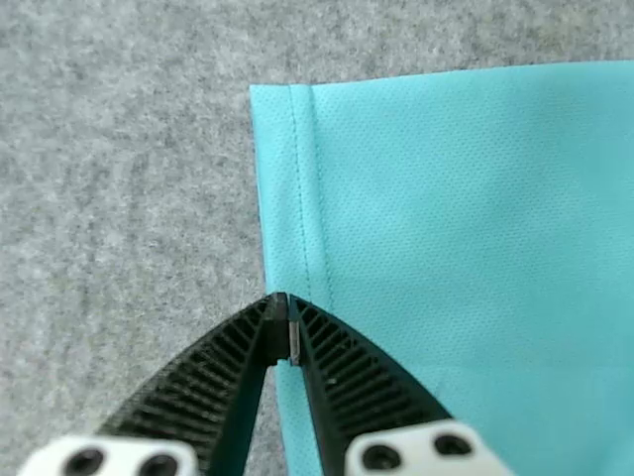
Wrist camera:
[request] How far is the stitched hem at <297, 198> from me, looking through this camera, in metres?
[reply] Somewhere near 0.138 metres.
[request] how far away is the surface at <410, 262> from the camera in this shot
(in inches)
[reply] Roughly 5.5 inches from the viewpoint.
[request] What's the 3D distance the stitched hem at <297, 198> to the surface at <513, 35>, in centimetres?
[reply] Looks like 9.3 centimetres.
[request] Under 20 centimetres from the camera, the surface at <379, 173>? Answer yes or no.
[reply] yes
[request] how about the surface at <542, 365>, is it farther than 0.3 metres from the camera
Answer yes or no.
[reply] no
